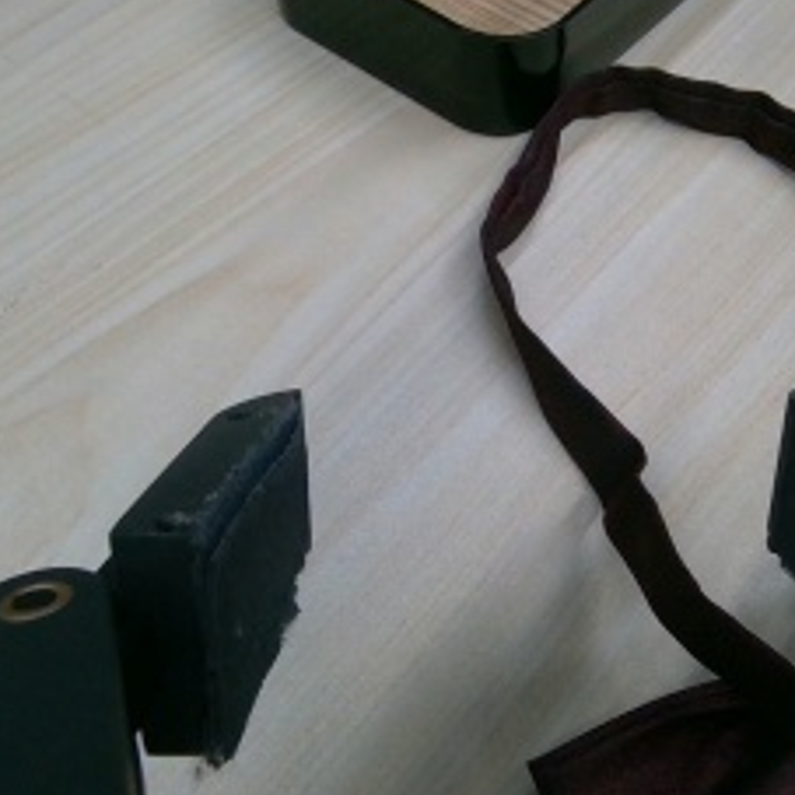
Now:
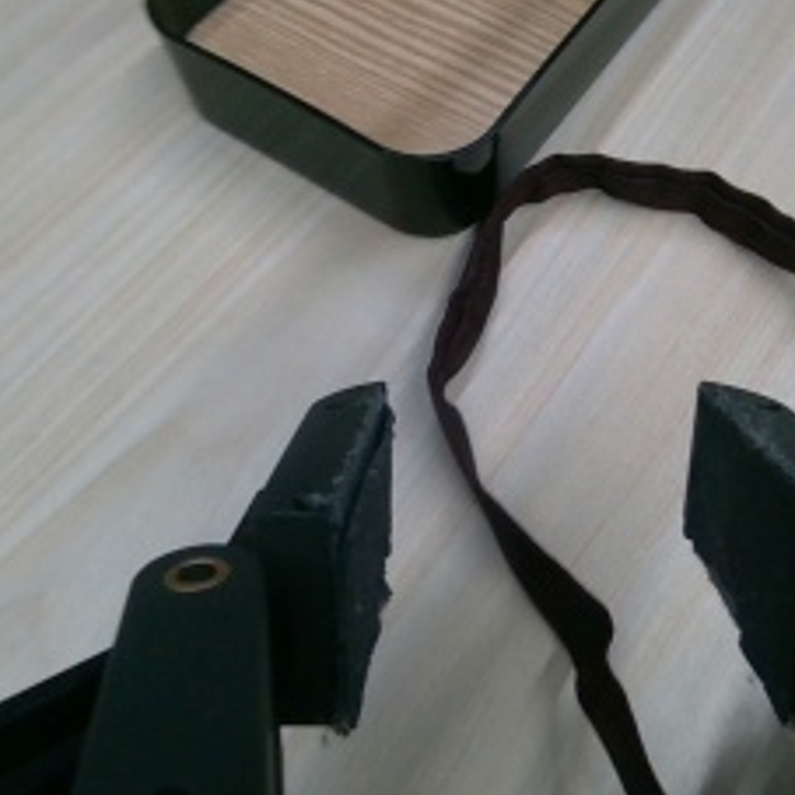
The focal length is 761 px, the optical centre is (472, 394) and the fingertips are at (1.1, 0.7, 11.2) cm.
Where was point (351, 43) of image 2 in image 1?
out of view
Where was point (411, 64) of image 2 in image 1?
out of view
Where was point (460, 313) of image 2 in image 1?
[516, 188]
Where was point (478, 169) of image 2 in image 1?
[542, 71]
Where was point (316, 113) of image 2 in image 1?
out of view
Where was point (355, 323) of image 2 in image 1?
[413, 200]
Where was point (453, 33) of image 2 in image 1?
out of view
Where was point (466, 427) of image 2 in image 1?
[513, 293]
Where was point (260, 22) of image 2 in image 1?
out of view
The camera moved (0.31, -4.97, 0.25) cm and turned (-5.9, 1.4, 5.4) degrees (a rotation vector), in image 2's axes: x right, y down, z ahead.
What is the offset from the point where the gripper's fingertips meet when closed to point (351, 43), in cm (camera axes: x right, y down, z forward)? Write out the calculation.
Match in image 1: out of view, so can't triangulate
Depth ≈ 20.4 cm
Right of the camera = (x - centre x) × depth / focal length = (351 - 472) × 20.4 / 761 = -3.2 cm
Down from the camera = (y - centre y) × depth / focal length = (43 - 394) × 20.4 / 761 = -9.4 cm
From the fingertips = (right, down, depth) - fingertips = (-3.2, -9.4, 20.4) - (1.1, 0.7, 11.2) = (-4.3, -10.1, 9.2) cm
If I closed now, would that point be between the fingertips? no
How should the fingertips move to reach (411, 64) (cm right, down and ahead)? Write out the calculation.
Match in image 1: out of view, so can't triangulate
Depth ≈ 20.2 cm
Right of the camera = (x - centre x) × depth / focal length = (411 - 472) × 20.2 / 761 = -1.6 cm
Down from the camera = (y - centre y) × depth / focal length = (64 - 394) × 20.2 / 761 = -8.8 cm
From the fingertips = (right, down, depth) - fingertips = (-1.6, -8.8, 20.2) - (1.1, 0.7, 11.2) = (-2.7, -9.5, 9.0) cm
If I closed now, would that point be between the fingertips? no
